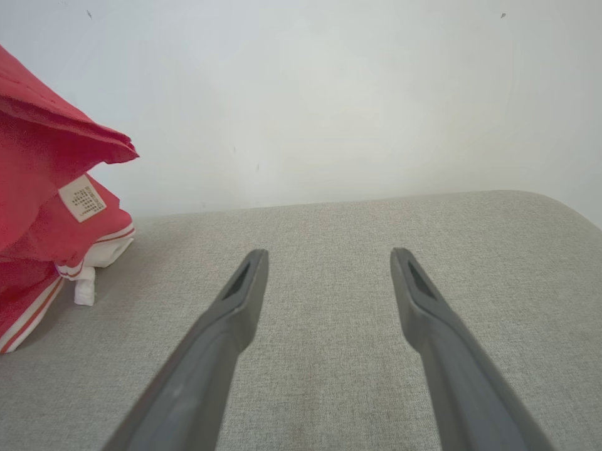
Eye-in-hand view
Please determine how far apart the spot at (247, 359) and the spot at (219, 34) are. Measure in mm. Roughly is fine. About 415 millimeters
What's the distance from my viewpoint to the spot at (242, 128)? Measure in mm. Roughly is fine. About 498 millimeters
Camera-to-spot at (601, 176) range? Measure in mm. Roughly is fine. About 482 millimeters
I'd like the distance from the camera to the spot at (247, 359). Measure in mm. Roughly is fine. About 220 millimeters
